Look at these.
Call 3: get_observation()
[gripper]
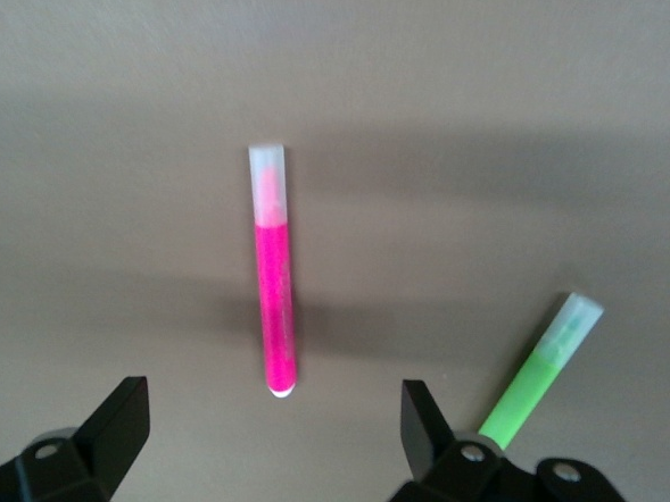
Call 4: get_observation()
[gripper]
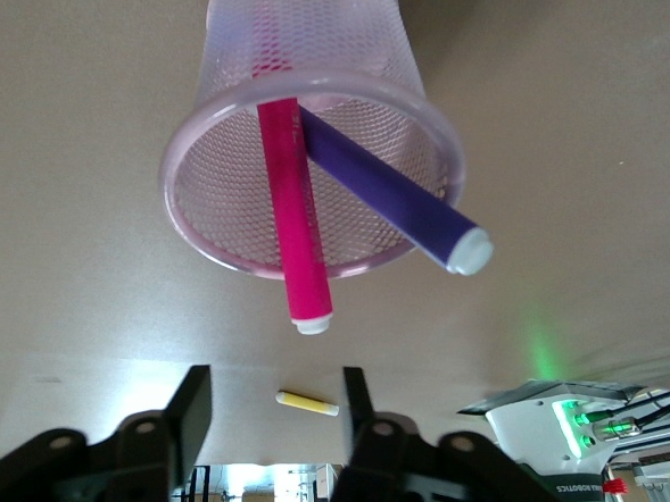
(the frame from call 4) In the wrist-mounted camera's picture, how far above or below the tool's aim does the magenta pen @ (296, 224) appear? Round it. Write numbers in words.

up seven centimetres

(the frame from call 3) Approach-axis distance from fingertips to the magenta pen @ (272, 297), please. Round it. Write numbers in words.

five centimetres

